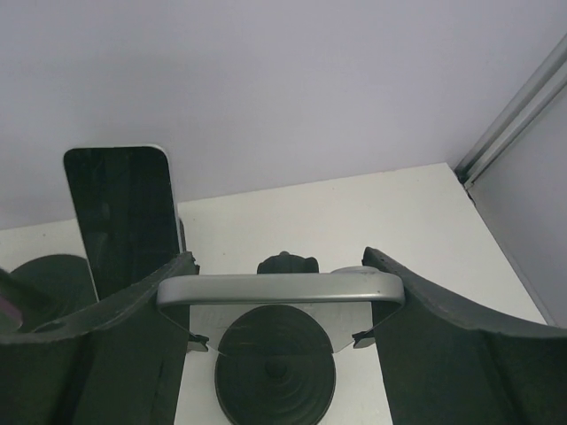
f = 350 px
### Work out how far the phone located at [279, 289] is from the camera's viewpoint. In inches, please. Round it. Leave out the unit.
4

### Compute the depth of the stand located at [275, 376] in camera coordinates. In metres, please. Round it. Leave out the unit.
0.32

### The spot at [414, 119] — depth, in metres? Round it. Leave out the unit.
0.41

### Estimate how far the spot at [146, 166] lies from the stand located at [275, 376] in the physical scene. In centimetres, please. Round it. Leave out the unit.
22

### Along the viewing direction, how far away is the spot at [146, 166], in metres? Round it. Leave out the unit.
0.24

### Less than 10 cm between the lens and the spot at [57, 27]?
no

